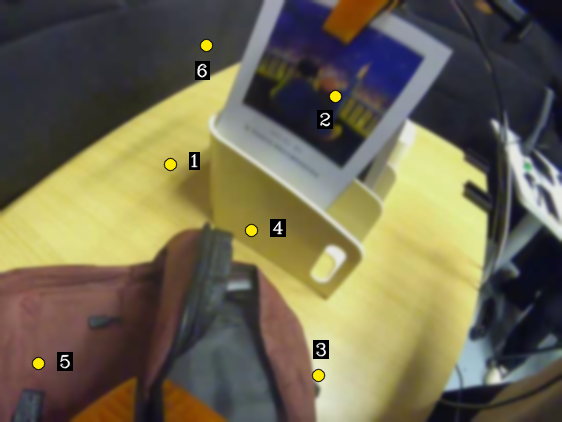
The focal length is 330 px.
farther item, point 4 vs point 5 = point 4
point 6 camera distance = 68.1cm
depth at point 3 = 38.5cm
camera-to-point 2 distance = 29.6cm
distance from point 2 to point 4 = 24.4cm
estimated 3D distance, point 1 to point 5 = 44.0cm
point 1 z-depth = 56.6cm
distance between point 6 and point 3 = 76.7cm
